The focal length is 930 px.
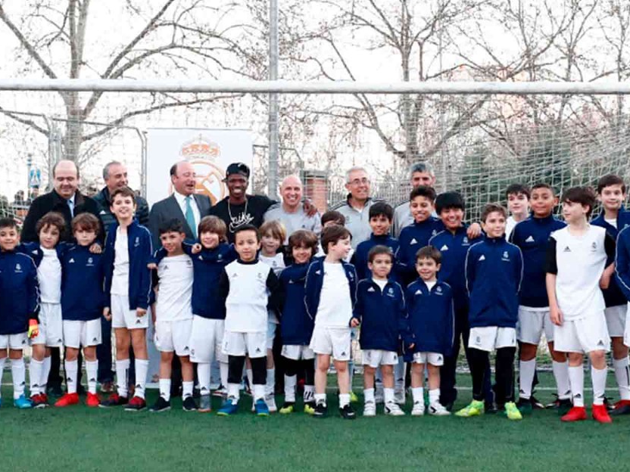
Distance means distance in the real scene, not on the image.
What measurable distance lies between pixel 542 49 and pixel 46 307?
1714cm

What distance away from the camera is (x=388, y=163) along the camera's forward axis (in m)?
10.0

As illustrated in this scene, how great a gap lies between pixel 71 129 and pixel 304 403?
4.44m

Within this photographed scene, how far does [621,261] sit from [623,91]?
296 centimetres

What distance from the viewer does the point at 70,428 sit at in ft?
20.7

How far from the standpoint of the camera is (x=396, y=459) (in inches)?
209

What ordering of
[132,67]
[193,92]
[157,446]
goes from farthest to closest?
1. [132,67]
2. [193,92]
3. [157,446]

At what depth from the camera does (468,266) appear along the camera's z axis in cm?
720

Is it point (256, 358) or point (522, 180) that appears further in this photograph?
point (522, 180)

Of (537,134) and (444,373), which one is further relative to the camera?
(537,134)

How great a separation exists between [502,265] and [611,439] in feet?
5.04

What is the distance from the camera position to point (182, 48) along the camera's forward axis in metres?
19.5

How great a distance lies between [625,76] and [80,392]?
17.6 metres

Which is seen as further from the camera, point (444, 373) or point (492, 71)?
point (492, 71)

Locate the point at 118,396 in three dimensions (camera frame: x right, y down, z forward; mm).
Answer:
(-1612, 1321, 7522)

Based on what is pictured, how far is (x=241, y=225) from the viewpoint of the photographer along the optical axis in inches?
297

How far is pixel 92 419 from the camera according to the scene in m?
6.72

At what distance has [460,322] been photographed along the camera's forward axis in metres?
7.57

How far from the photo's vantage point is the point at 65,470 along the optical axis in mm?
4905

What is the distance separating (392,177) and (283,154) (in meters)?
1.20

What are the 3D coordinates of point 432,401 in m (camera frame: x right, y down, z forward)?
(0.90, 1.27, 7.18)

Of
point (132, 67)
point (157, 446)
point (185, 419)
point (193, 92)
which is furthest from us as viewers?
point (132, 67)

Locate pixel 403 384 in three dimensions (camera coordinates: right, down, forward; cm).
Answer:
(75, 126, 788)
